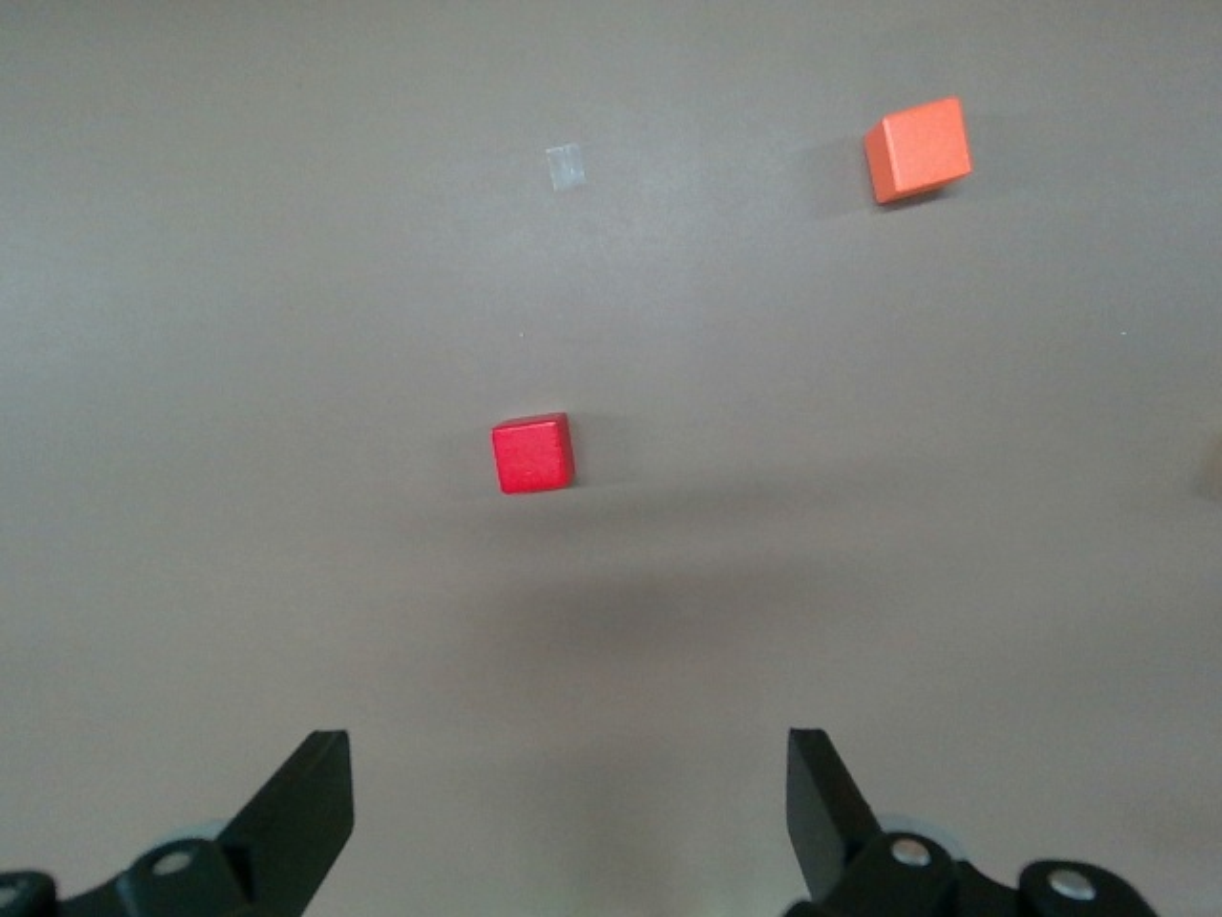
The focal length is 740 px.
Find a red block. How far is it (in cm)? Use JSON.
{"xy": [531, 447], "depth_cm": 53.2}
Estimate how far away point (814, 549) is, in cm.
58.2
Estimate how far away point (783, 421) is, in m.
0.564
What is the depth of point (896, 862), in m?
0.102
